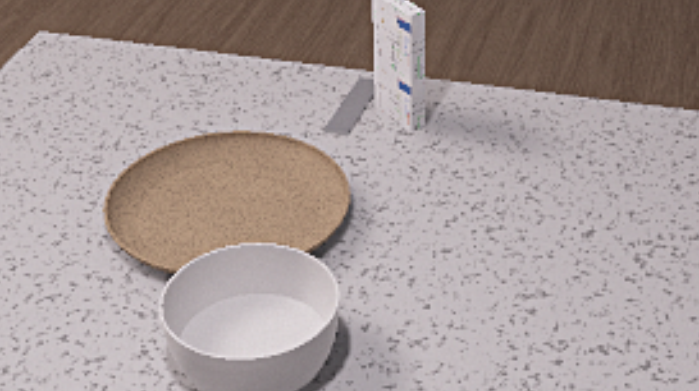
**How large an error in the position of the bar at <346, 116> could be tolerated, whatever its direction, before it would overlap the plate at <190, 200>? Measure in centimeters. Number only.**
4.2

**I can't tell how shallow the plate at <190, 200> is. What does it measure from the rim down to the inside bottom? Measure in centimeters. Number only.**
1.4

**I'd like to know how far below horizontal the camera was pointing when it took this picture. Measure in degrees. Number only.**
35

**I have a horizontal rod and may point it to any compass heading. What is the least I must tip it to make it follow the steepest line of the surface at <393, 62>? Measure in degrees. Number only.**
90

